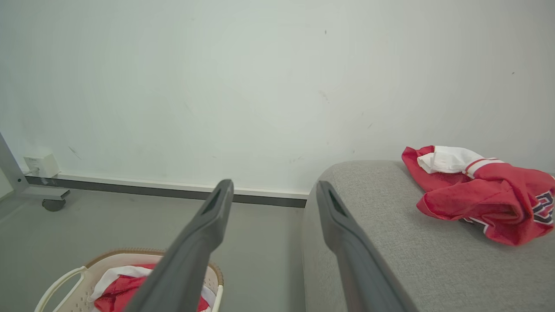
The spot at <228, 287> lies at roughly 55 cm from the camera.
Straight-line distance, the spot at <236, 294> to the spot at <280, 268>: 14 cm.
The 3D distance between the spot at <358, 258> and the spot at <509, 166> comes to 32 cm.
